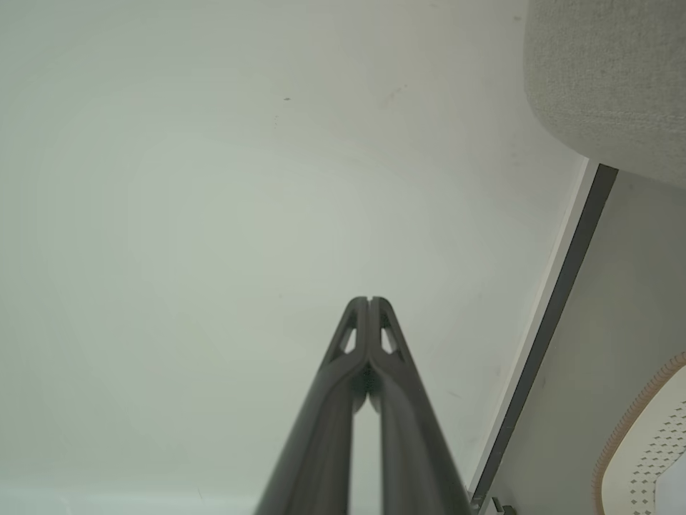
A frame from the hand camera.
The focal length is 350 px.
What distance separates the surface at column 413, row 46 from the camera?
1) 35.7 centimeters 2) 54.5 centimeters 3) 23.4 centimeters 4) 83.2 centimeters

2

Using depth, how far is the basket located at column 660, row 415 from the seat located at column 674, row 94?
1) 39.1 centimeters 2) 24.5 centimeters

1

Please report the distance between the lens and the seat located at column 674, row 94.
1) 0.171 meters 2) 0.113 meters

1

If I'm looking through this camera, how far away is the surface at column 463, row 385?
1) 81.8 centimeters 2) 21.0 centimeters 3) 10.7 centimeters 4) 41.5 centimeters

1

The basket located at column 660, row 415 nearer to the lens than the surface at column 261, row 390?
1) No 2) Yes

2

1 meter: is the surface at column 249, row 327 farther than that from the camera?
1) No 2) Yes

1

